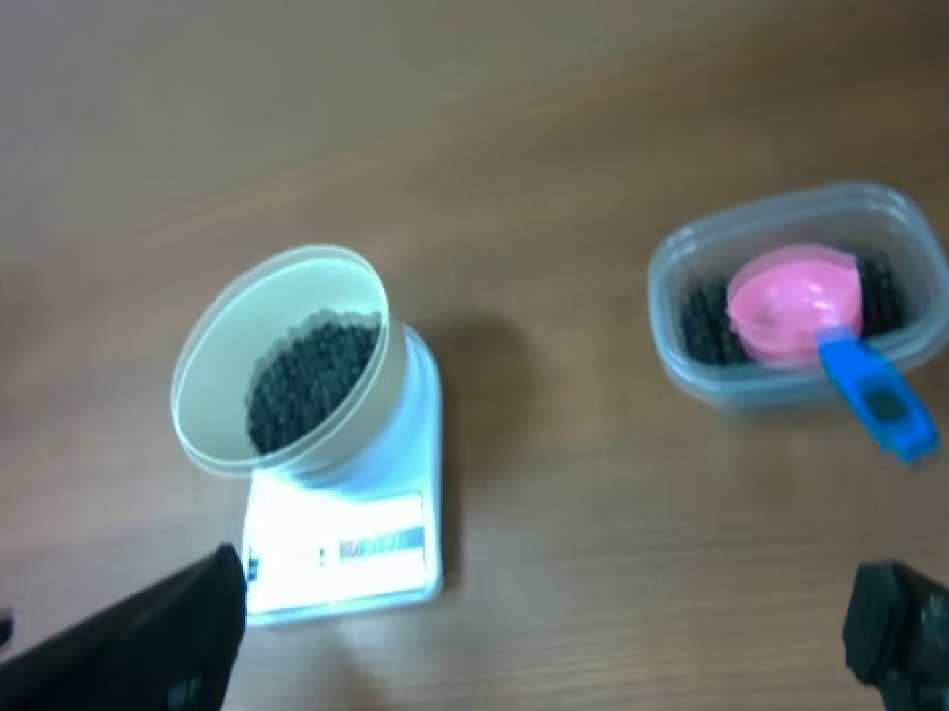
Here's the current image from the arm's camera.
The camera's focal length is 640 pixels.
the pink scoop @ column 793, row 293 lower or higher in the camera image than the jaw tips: Higher
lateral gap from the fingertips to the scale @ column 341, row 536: Left by 0.149 m
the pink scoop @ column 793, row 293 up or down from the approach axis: Down
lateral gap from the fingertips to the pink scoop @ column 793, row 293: Right by 0.141 m
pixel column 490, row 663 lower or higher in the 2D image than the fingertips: Lower
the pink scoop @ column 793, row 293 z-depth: 0.387 m
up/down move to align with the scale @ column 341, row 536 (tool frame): Down by 0.224 m
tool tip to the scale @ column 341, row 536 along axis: 0.273 m
